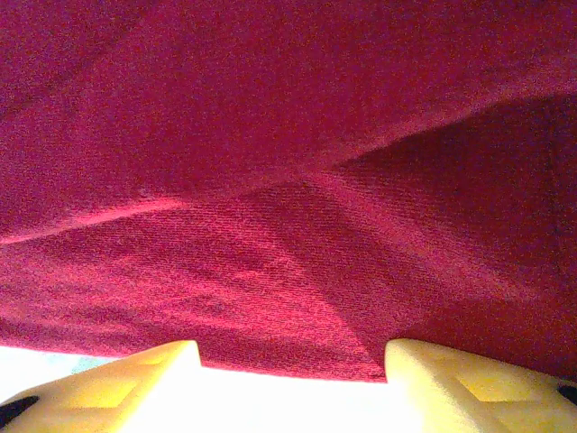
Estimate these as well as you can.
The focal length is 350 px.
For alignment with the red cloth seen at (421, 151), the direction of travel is right.
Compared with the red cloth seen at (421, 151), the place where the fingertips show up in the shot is lower.
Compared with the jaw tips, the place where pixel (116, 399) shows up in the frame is lower.
